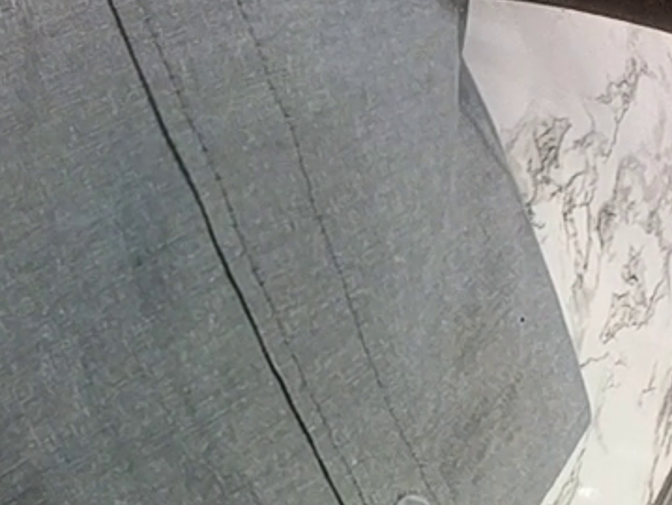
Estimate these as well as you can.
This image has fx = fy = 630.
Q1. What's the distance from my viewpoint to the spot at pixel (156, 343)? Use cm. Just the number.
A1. 11.4

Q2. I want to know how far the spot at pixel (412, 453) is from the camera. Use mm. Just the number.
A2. 171

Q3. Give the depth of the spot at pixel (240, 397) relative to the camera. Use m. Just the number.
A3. 0.126

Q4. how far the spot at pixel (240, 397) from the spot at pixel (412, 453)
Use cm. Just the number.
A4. 6.7

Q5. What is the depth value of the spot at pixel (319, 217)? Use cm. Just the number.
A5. 14.0

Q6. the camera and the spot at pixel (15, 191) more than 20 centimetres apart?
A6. No.

